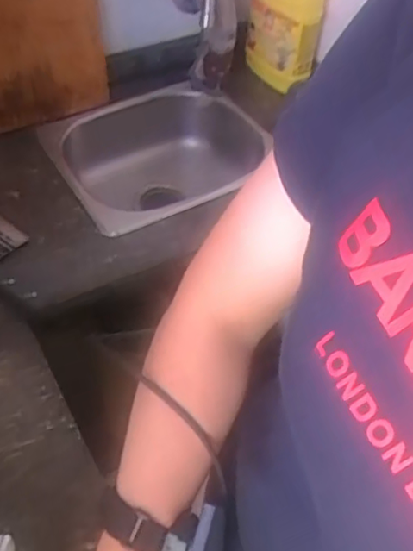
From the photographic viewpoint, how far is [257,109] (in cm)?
109.4

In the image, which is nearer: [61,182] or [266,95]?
[61,182]

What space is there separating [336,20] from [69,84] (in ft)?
1.542

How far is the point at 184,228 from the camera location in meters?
0.887

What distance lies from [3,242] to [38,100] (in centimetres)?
27.7

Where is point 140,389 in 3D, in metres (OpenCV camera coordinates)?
(-0.049, 0.084, 0.459)

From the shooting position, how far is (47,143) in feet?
3.297

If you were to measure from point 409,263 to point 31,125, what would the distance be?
2.838 ft

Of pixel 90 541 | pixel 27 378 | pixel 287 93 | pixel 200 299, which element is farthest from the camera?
pixel 287 93

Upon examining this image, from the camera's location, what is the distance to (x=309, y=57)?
106.2 centimetres

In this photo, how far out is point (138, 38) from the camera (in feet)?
3.458

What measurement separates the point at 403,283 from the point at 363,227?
0.099ft

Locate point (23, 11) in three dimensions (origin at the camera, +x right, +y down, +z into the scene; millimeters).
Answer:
(-257, -371, 837)

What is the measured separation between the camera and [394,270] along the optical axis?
25.7 cm

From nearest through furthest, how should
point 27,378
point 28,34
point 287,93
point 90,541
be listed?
point 90,541 < point 27,378 < point 28,34 < point 287,93

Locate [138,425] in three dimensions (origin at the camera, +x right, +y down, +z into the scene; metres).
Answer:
(-0.050, 0.109, 0.456)

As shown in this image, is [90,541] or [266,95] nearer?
[90,541]

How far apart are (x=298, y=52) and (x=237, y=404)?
77.8 centimetres

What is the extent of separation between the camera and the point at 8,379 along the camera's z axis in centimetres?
72.0

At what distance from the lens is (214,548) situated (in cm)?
42.2

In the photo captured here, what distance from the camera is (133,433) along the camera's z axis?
0.457 m

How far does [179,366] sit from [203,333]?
31 millimetres

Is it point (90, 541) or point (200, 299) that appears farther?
point (90, 541)
